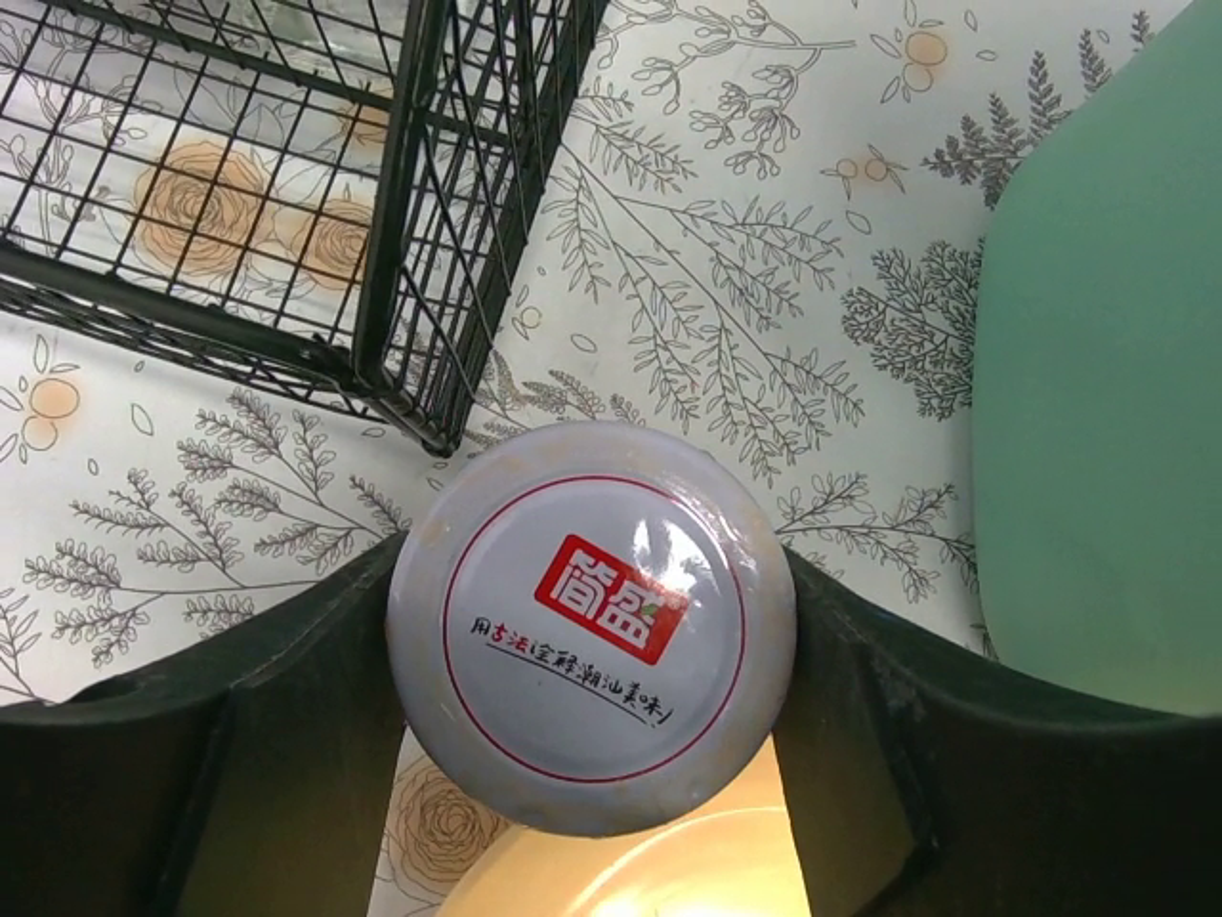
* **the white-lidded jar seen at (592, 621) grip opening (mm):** 60
